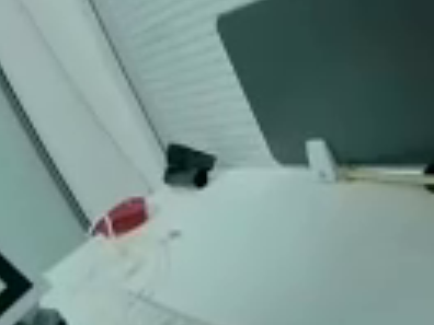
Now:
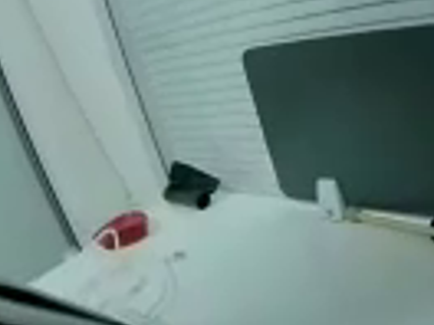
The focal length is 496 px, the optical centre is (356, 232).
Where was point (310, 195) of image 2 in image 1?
[301, 159]
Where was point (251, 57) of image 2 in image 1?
[225, 22]
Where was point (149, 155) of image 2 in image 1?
[149, 142]
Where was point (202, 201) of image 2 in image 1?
[199, 180]
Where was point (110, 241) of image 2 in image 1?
[105, 229]
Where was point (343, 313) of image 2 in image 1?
[334, 271]
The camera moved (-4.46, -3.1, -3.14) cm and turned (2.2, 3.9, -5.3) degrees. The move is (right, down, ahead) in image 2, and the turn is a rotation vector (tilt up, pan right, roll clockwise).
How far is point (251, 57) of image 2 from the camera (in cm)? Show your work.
Match in image 1: (225, 22)
Lens distortion: too large to triangulate
Depth: about 64.7 cm
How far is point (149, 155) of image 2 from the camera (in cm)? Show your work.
Match in image 1: (149, 142)
Lens distortion: too large to triangulate
Depth: about 97.2 cm
